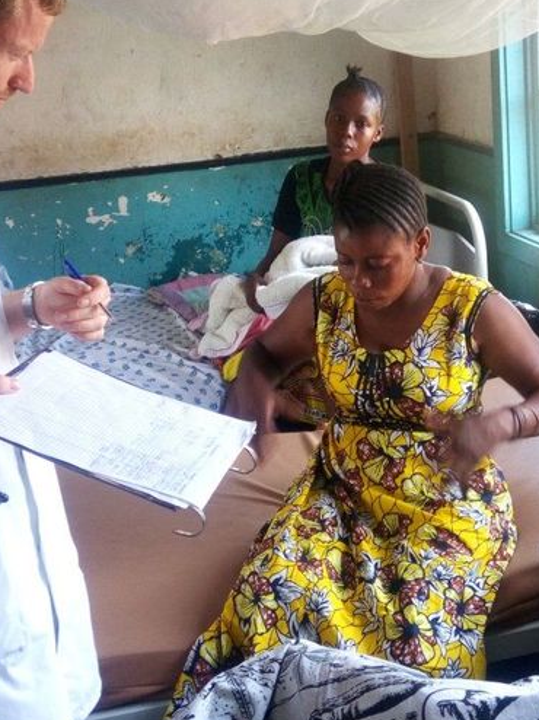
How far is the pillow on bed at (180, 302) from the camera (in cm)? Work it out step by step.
Edge pixels: (146, 292), (212, 292)
True size ≈ 25.6 cm
Size in pixels = 212 - 146 = 66 px
Focal length ≈ 1140 px
Distance = focal length · true size / size in pixels = 1140 · 25.6 / 66 = 442.2 cm
